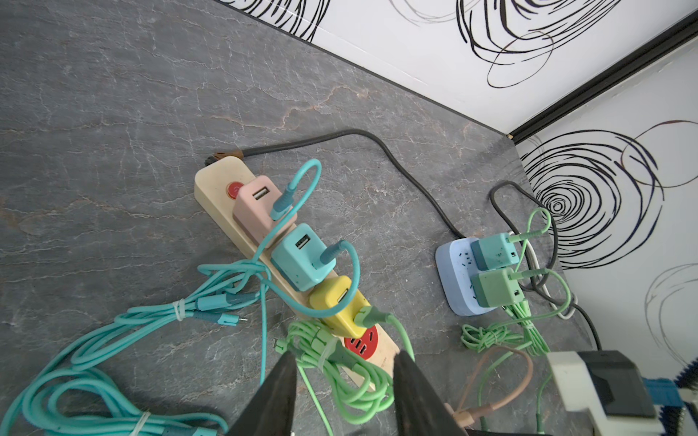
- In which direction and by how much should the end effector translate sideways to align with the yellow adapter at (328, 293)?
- 1.3cm left or so.
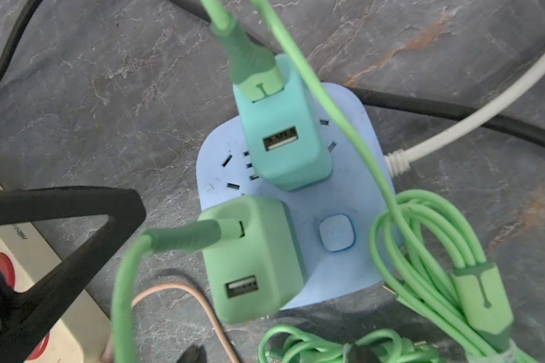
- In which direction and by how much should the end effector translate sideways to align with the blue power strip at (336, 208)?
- 2.7cm right or so.
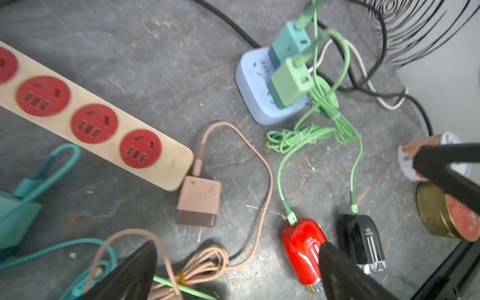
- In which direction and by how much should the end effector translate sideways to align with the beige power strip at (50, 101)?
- 16.6cm left or so.
